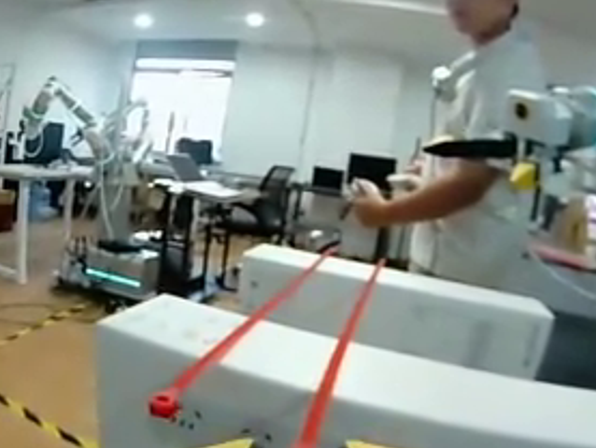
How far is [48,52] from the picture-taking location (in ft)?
14.779

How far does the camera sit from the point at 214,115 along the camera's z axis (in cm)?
544.5

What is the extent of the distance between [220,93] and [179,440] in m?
5.561

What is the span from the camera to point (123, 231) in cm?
284.2

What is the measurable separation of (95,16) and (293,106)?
2607 mm

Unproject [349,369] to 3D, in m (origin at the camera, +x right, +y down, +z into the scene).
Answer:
(0.022, 0.063, 0.190)

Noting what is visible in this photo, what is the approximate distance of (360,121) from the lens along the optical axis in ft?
16.778

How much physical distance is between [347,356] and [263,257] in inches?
8.01

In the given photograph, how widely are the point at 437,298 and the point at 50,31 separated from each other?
5.599 meters

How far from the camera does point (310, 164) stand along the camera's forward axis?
5.282 metres

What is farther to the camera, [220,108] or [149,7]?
[220,108]

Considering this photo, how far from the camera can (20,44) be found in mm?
4077

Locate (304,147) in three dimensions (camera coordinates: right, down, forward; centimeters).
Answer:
(7.4, -89.0, 527.0)

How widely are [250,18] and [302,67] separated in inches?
37.36

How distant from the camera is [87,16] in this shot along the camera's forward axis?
445.7 centimetres

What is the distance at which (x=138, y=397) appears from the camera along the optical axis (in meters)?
0.186

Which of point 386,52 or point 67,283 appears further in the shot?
point 386,52

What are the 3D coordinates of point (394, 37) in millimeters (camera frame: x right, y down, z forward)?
(1026, -2006, 4535)

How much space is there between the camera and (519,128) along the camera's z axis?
1.809 feet

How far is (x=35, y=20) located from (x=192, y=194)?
3676 millimetres

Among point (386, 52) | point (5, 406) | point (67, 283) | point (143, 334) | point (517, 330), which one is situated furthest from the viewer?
point (386, 52)

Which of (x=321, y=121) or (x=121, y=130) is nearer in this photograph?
(x=121, y=130)

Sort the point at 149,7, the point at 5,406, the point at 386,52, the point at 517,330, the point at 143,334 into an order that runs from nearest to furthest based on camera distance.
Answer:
1. the point at 143,334
2. the point at 517,330
3. the point at 5,406
4. the point at 149,7
5. the point at 386,52
